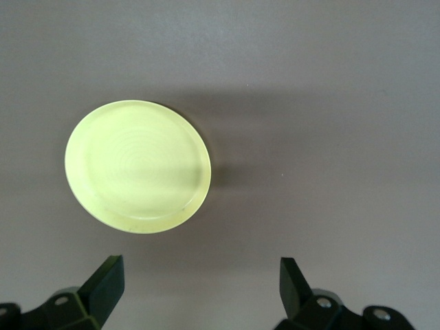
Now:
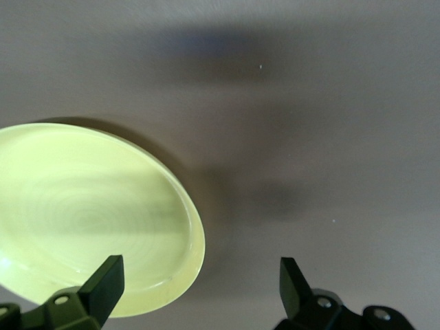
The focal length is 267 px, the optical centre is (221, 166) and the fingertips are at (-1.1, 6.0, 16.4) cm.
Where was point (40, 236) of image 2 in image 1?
[107, 174]
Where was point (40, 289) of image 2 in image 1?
[98, 211]
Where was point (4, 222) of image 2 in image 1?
[88, 162]
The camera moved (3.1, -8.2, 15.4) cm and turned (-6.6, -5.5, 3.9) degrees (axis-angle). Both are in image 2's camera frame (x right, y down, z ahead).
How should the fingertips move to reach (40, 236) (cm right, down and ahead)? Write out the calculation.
Same point in image 1: (107, 174)
Lens distortion: small
Without the rotation = (107, 174) rotated by (6.6, 5.5, -3.9) degrees = (136, 150)
Disparity in x = 136 - 40 = 96 px
Pixels from centre = 136 - 221 = -85 px
Depth = (focal length * move right - pixels from centre * move ahead) / disparity = (267 * 3.1 - (-85) * 15.4) / 96 = (827.7 - (-1309)) / 96 = 2136.7 / 96 = 22.3 cm
Right of the camera ≈ -15.3 cm
Down from the camera ≈ 6.0 cm
Offset = (right, down, depth) - fingertips = (-15.3, 6.0, 22.3) - (-1.1, 6.0, 16.4) = (-14.2, 0.0, 5.9) cm
Would closing now pinch that exact spot? no
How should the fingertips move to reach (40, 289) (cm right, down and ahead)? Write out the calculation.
Same point in image 1: (98, 211)
Lens distortion: small
Without the rotation = (98, 211) rotated by (6.6, 5.5, -3.9) degrees = (131, 186)
Disparity in y = 186 - 289 = -103 px
Pixels from centre = 186 - 166 = 20 px
Depth = (focal length * move down - pixels from centre * move ahead) / disparity = (267 * (-8.2) - 20 * 15.4) / (-103) = (-2189.4 - 308) / (-103) = -2497.4 / (-103) = 24.2 cm
Right of the camera ≈ -16.6 cm
Down from the camera ≈ 11.4 cm
Offset = (right, down, depth) - fingertips = (-16.6, 11.4, 24.2) - (-1.1, 6.0, 16.4) = (-15.5, 5.4, 7.8) cm
Would closing now pinch that exact spot? no
